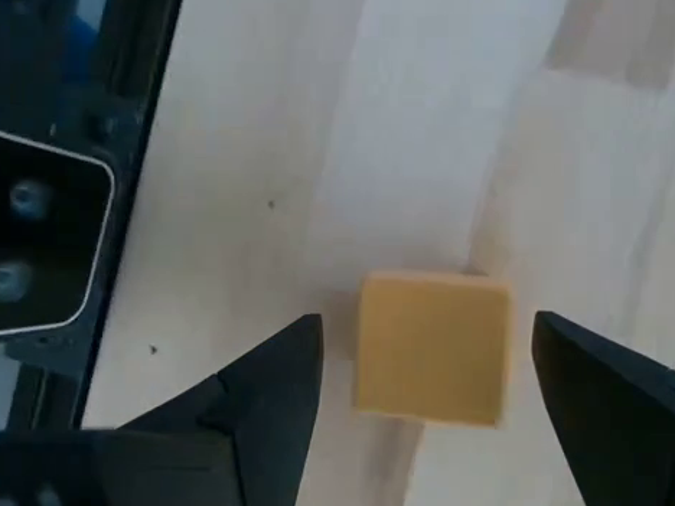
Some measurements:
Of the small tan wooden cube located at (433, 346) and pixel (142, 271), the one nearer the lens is the small tan wooden cube located at (433, 346).
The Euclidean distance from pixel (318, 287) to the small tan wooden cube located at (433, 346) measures 4.4 centimeters.
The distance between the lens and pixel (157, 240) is 13.7 centimeters.
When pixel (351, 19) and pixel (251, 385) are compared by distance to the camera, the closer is pixel (251, 385).
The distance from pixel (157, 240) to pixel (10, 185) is 4.0 centimeters.
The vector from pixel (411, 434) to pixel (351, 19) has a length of 11.2 centimeters.
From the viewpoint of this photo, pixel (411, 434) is 12.2 centimeters away.
